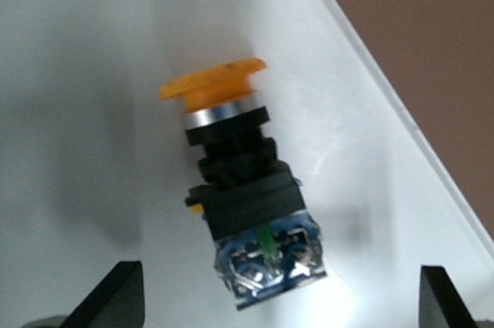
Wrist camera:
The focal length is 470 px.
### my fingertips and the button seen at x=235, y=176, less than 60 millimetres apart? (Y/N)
Y

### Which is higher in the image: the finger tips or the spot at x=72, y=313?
the finger tips

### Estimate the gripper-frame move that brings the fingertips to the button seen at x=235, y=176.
left by 18 millimetres / up by 34 millimetres / forward by 6 millimetres

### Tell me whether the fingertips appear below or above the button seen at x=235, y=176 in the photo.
below

